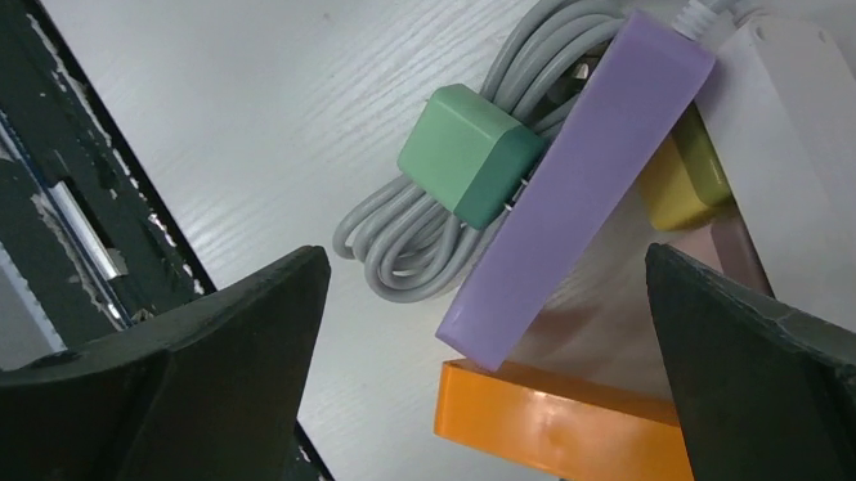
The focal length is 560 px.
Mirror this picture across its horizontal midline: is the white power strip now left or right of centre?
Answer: Right
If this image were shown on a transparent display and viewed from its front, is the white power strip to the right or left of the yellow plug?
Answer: Right
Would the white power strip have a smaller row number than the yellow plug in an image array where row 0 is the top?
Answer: No
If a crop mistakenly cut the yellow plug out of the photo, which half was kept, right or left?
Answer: Left
